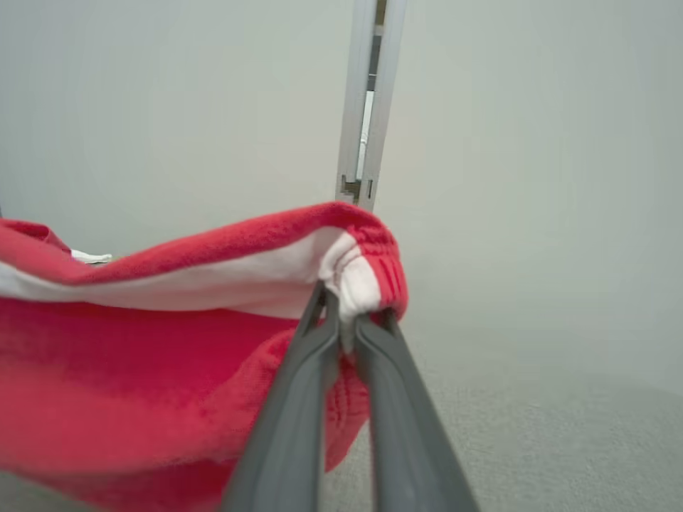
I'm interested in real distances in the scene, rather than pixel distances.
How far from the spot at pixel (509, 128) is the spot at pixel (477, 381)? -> 16.7 inches
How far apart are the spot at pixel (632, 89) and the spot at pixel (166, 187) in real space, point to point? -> 34.3 inches
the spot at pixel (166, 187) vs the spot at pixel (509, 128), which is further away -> The spot at pixel (166, 187)
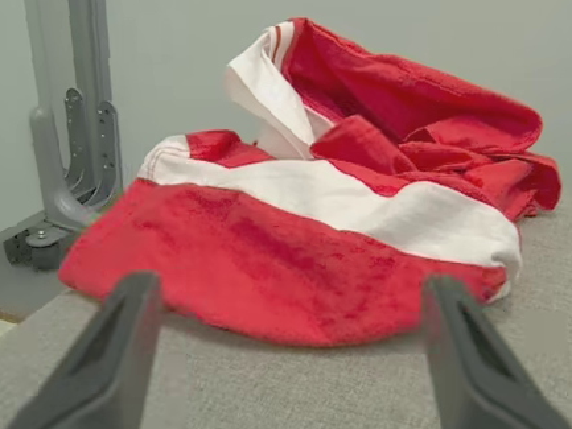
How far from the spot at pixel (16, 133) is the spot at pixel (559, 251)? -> 30.4 inches
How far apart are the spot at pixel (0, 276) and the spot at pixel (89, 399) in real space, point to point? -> 38.6 inches
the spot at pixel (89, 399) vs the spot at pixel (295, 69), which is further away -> The spot at pixel (295, 69)
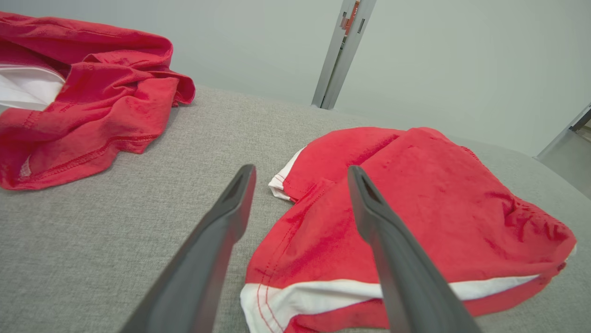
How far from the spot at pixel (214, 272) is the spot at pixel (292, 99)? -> 26.4 inches
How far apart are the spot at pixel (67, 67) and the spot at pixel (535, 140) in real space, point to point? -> 53.9 inches
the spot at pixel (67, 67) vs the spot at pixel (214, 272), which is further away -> The spot at pixel (67, 67)
